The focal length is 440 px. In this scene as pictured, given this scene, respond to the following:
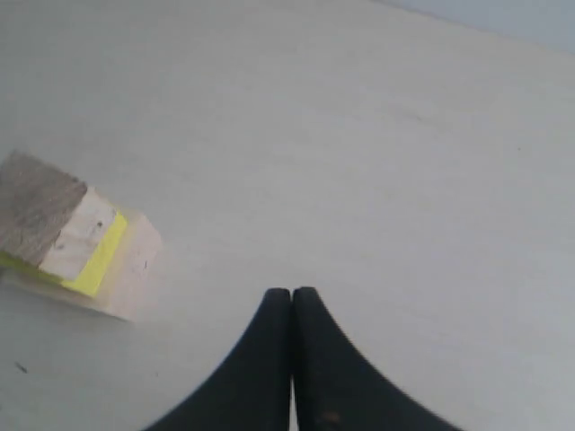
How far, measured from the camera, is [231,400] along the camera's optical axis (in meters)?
0.068

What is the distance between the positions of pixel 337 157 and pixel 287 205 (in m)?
0.075

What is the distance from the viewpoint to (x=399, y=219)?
1.456ft

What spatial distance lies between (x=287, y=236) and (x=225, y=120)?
0.465 feet

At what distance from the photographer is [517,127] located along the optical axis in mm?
487

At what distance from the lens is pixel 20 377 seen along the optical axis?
38.3 centimetres

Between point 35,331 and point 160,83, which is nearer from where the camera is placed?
point 35,331

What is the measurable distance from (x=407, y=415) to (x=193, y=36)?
0.505m

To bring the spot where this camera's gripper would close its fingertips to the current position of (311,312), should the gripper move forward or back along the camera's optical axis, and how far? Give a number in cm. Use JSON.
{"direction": "back", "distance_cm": 2.1}

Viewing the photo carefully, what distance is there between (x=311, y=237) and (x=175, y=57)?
0.822ft

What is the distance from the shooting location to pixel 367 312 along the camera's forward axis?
41.2 cm

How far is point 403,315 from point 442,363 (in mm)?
51

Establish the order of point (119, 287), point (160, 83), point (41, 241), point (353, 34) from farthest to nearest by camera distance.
point (353, 34)
point (160, 83)
point (119, 287)
point (41, 241)

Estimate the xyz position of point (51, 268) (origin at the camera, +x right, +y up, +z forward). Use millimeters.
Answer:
(-143, -42, 273)

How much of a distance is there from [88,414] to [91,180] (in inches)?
8.32

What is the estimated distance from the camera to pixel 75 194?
280 millimetres

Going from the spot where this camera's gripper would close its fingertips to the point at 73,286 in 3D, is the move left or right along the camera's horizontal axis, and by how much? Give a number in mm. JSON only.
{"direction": "left", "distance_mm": 146}

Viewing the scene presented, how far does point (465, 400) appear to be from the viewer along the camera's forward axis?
1.281ft

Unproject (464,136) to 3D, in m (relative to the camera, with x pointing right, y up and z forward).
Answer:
(0.193, 0.066, 0.479)

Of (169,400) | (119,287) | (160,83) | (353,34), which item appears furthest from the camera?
(353,34)

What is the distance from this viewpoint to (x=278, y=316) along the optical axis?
0.097m

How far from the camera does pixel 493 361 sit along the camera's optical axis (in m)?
0.402

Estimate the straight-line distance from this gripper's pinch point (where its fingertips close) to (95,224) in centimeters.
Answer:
23.2

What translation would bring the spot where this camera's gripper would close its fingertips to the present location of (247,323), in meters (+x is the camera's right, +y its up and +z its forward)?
(-0.036, -0.081, 0.285)

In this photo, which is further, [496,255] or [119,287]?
[496,255]

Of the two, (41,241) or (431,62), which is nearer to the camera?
(41,241)

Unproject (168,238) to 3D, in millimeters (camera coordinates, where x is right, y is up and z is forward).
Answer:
(-113, -38, 427)
